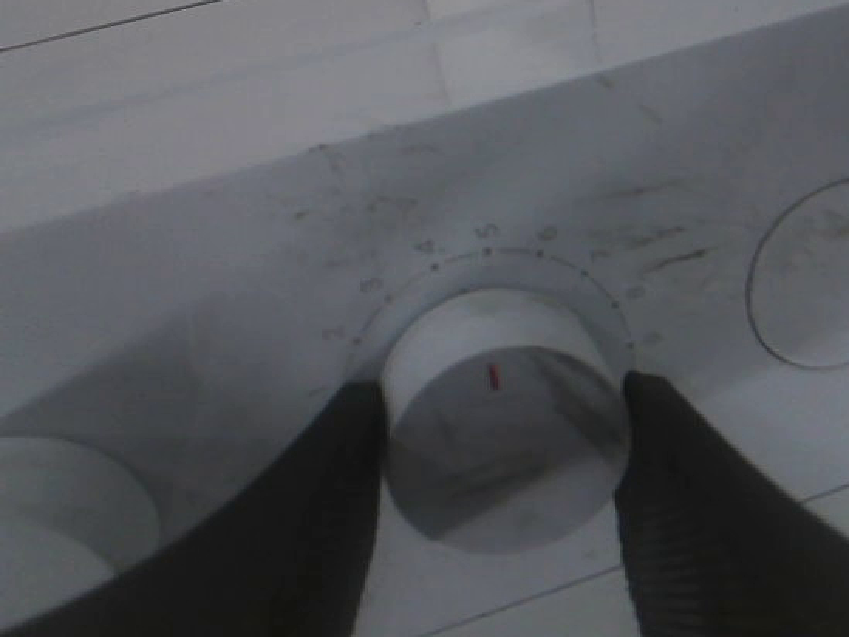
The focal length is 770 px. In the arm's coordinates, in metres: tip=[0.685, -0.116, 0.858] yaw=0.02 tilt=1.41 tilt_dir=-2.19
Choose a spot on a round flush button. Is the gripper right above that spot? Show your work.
Round flush button: at (843, 274)
Spot straight below the gripper: (496, 435)
Gap right in the image ~ -0.011 m (as if seen from straight overhead; perspective puts the point's pixel right of the landing spot)
Gap up in the image ~ -0.006 m (as if seen from straight overhead; perspective puts the point's pixel above the landing spot)
Image right, in the arm's axes = (cos(yaw), sin(yaw)) = (cos(0.02), sin(0.02)) = (1.000, 0.020)
Image up, in the arm's axes = (-sin(yaw), cos(yaw)) = (-0.020, 1.000)
Move = gap right * image right + gap up * image up = -0.011 * (1.000, 0.020) + (-0.006) * (-0.020, 1.000) = (-0.011, -0.006) m
Goal = tip + move = (0.685, -0.116) + (-0.011, -0.006) = (0.674, -0.122) m
Distance to move = sqrt((-0.011)**2 + (-0.006)**2) = 0.013 m
Lined up (within 0.02 m)? 0.013 < 0.02, so yes
